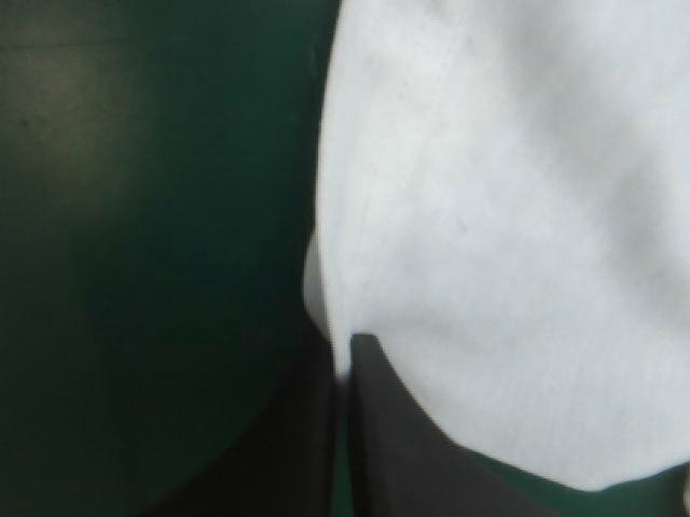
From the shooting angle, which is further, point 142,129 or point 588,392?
point 588,392

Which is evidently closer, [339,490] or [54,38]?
[54,38]

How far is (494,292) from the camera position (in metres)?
0.121

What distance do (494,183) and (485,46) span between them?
0.092 feet

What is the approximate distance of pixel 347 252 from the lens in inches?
4.42

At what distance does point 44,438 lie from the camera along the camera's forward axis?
0.406ft

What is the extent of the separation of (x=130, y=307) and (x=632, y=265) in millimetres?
113

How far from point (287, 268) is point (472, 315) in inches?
1.73

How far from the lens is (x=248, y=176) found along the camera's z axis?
0.103 m

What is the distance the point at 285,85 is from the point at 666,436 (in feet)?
0.422

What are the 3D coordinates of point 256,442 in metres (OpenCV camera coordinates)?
(-0.012, 0.030, 0.076)

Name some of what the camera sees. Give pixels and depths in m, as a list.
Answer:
- T-shirt (485, 215): 0.116 m

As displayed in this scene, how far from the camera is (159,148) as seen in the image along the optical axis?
0.100 m

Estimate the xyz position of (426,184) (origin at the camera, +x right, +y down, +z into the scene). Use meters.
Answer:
(0.018, -0.010, 0.113)

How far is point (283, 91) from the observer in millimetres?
98

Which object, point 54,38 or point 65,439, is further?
point 65,439

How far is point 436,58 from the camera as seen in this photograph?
10.6 centimetres

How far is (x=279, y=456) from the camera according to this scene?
0.235 feet
